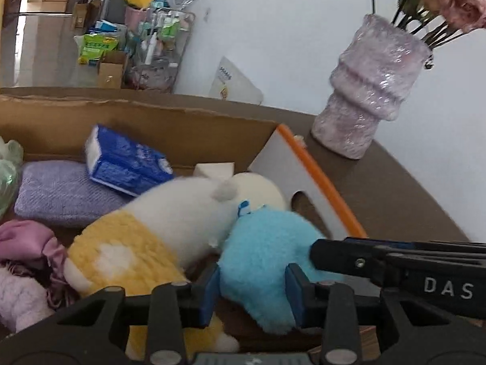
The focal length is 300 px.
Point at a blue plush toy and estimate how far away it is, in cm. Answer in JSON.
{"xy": [266, 240], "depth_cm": 15.8}
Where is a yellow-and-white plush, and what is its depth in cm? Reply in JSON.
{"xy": [139, 247], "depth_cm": 14.9}
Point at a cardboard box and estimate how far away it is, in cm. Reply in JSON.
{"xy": [112, 63], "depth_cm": 171.8}
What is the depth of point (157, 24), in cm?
154.9
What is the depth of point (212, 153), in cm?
31.1
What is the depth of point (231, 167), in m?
0.31
